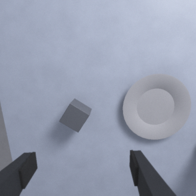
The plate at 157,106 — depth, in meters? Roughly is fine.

Around 0.37 m.

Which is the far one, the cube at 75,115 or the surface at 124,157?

The farther one is the surface at 124,157.

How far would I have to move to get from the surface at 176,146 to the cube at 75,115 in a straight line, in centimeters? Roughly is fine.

roughly 28 cm

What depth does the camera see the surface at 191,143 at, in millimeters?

Its depth is about 391 mm.

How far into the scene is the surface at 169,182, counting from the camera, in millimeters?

That's 420 mm.

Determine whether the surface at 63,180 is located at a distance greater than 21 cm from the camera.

yes

